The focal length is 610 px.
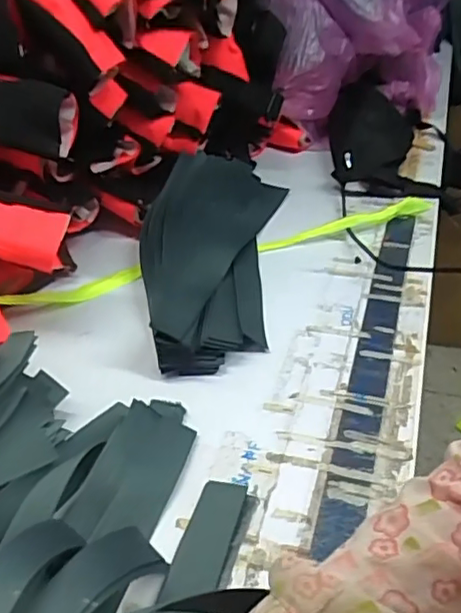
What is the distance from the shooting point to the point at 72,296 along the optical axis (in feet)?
2.50

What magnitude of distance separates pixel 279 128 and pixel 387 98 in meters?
0.27

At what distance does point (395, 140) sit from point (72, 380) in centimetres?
72.8

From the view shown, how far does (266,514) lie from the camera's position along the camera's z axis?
0.52m

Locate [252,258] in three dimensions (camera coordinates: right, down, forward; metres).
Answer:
(0.028, -0.063, 0.802)

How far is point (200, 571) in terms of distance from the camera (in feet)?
1.58

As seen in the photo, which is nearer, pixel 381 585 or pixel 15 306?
pixel 381 585

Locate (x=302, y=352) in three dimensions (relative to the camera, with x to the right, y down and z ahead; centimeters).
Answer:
(8.1, 5.3, 68.9)

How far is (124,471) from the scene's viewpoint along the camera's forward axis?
533mm

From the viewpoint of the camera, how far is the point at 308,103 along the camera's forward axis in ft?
3.55

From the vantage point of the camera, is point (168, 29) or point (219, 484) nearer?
point (219, 484)

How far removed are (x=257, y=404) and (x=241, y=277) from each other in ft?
0.65

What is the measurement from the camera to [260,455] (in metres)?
0.57

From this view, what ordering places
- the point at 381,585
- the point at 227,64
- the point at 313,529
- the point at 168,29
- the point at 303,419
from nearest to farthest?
the point at 381,585
the point at 313,529
the point at 303,419
the point at 168,29
the point at 227,64

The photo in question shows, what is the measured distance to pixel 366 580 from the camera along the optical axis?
1.152ft

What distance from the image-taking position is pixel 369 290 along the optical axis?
2.566 feet

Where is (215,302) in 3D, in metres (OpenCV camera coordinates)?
(-0.018, -0.005, 0.731)

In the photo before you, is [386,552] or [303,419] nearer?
[386,552]

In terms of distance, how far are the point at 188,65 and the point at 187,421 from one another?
518 millimetres

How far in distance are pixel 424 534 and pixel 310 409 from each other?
0.26 meters

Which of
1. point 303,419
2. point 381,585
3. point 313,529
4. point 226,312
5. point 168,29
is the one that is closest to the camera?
point 381,585

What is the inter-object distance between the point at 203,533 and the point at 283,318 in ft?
0.97

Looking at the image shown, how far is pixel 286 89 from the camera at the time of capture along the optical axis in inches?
40.00
